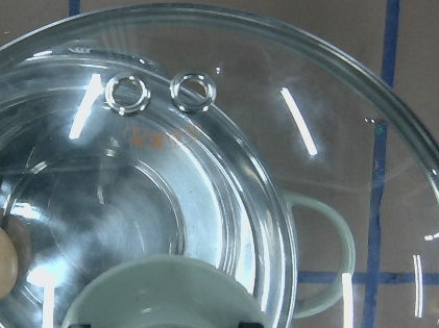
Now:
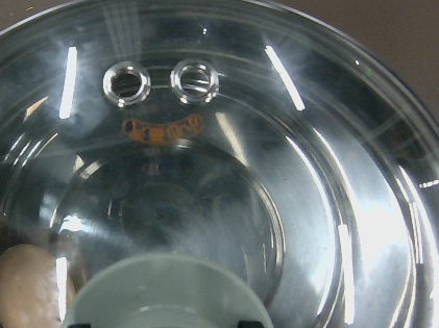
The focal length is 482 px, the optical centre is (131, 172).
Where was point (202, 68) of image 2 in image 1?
moved
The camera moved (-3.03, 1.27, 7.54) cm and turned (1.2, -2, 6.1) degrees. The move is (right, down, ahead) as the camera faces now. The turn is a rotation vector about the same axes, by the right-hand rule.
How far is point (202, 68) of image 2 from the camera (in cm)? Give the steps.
Match in image 1: it moved, so can't triangulate
Estimated depth ≈ 20.3 cm
